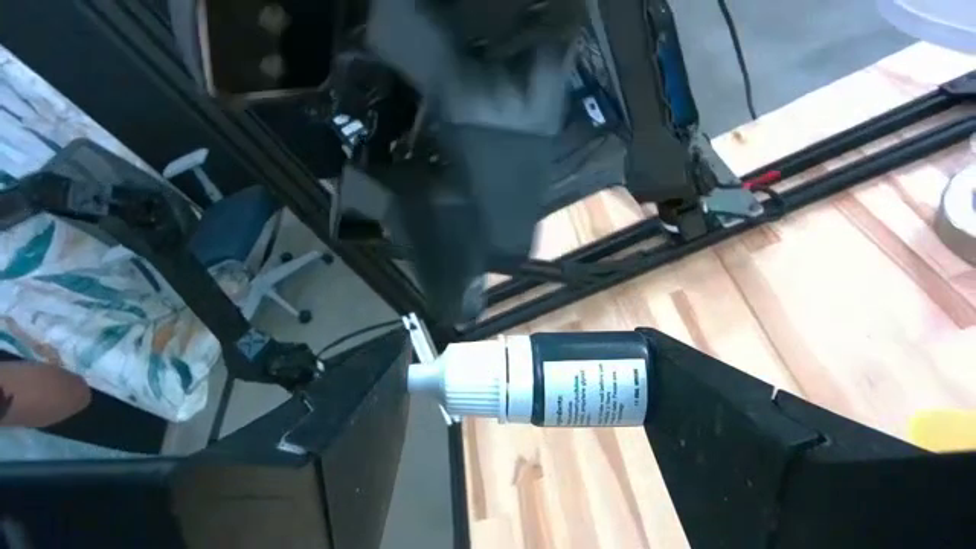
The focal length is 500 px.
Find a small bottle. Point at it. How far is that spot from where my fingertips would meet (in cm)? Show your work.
Where the fingertips would meet: at (533, 355), depth: about 10.9 cm
Small bottle: at (546, 380), depth: about 9.2 cm
Ahead = object depth - fingertip depth = 9.2 - 10.9 = -1.7 cm
Right of the fingertips: about 0.1 cm
Down from the fingertips: about 0.2 cm
Straight-line distance = sqrt(ahead^2 + right^2 + down^2) = sqrt((-1.7)^2 + 0.1^2 + 0.2^2) = 1.7 cm
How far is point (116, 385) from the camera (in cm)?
226.6
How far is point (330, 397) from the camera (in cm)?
7.3
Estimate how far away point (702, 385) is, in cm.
8.4
